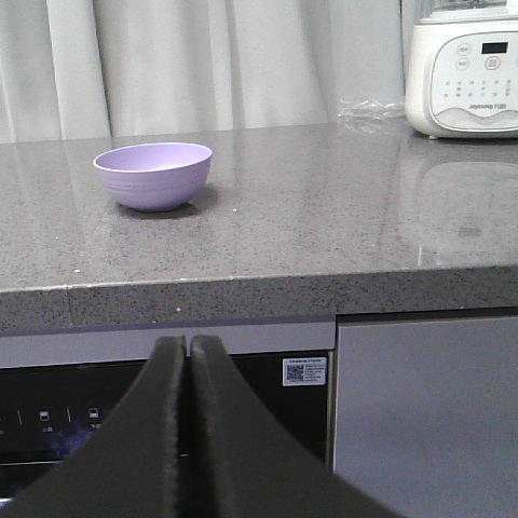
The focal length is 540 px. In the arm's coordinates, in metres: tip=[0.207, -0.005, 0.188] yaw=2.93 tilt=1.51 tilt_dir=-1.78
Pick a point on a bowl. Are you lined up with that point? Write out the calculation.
Bowl: pixel (158, 177)
Where the gripper would land, going straight down: below the image
Error right in the image ≈ -0.027 m
Error up in the image ≈ 0.423 m
Image right, in the arm's axes = (cos(yaw), sin(yaw)) = (cos(2.93), sin(2.93)) = (-0.978, 0.210)
Image up, in the arm's axes = (-sin(yaw), cos(yaw)) = (-0.210, -0.978)
Move = error right × image right + error up × image up = -0.027 × (-0.978, 0.210) + 0.423 × (-0.210, -0.978) = (-0.062, -0.419) m
Target = tip + move = (0.207, -0.005) + (-0.062, -0.419) = (0.145, -0.424) m
Distance to move = √((-0.062)² + (-0.419)²) = 0.424 m
Lined up (within 0.02 m)? 0.424 ≥ 0.02, so no
